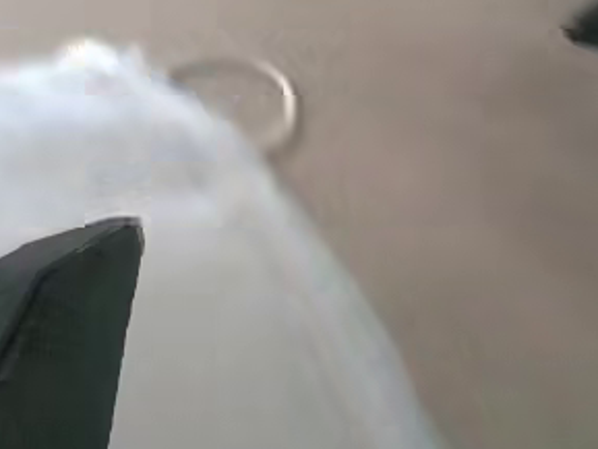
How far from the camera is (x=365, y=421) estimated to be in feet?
0.57

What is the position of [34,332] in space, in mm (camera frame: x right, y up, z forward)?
(-23, -9, 72)

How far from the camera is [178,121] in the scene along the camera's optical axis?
235mm

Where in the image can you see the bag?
(226, 402)

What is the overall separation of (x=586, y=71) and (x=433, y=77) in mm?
60

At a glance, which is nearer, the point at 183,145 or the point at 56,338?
the point at 56,338

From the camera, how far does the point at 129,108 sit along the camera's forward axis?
23.6 cm

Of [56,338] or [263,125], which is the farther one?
[263,125]

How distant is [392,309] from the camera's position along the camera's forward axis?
0.646 feet

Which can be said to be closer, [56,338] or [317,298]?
[56,338]

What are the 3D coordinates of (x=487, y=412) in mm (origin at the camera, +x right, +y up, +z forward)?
(42, -42, 181)

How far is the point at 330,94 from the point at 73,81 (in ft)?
0.25

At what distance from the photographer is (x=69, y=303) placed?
0.08 meters

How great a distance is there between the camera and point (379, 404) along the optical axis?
0.581 ft

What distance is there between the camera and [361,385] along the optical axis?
18.0cm

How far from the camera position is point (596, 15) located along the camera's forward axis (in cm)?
27.3

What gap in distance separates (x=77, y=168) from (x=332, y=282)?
73mm

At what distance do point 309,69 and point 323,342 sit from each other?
0.11 metres
